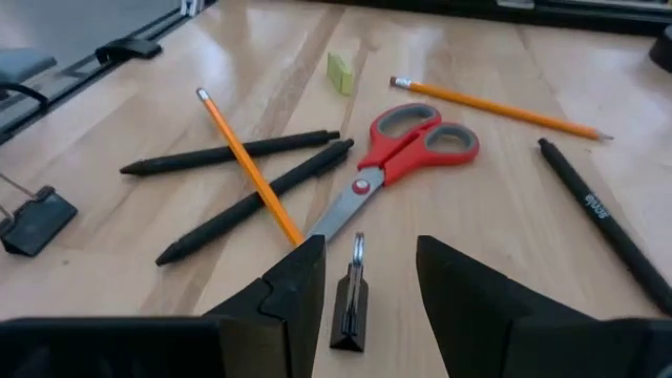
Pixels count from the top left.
- Is the straight-line separation between the pencil at pixel (521, 114) and the gripper's fingertips more than 20 in?
- no
- If the goal is to close the gap to the black pen at pixel (647, 276), should the gripper travel up or down in the image?
- down
- Keeping the pencil at pixel (521, 114) where it is, which way must the scissors at pixel (400, 153) be moved to reach it, right or left?
- right
